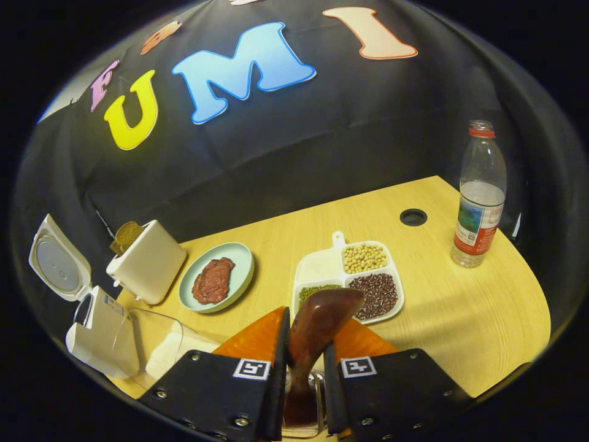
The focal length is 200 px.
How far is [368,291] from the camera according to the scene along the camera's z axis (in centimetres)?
23.5

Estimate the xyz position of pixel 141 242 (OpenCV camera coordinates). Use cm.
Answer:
(-39.9, 6.1, 39.6)

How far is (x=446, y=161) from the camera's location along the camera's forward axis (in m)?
0.393

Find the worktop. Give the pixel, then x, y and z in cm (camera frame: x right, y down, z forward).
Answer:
(461, 307), at (21.3, 12.5, 16.0)

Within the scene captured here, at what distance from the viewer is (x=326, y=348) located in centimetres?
8.0

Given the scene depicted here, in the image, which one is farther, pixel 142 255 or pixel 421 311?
pixel 142 255

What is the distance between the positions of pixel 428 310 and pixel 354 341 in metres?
0.176

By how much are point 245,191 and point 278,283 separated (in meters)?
0.313

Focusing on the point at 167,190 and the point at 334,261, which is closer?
the point at 334,261

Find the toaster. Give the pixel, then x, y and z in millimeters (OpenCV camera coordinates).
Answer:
[146,262], at (-385, 117, 394)

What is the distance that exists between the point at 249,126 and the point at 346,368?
1.690 feet

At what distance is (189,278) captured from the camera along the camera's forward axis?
0.427 metres

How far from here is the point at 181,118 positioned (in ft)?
1.395

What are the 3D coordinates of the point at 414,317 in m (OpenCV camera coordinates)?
(0.148, 0.136, 0.184)

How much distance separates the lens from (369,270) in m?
0.261

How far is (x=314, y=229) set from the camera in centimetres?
42.4

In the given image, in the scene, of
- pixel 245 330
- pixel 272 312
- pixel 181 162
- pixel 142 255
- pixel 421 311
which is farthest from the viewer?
pixel 181 162

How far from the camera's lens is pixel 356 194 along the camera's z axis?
0.490 meters

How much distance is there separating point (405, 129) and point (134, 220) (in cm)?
103.4
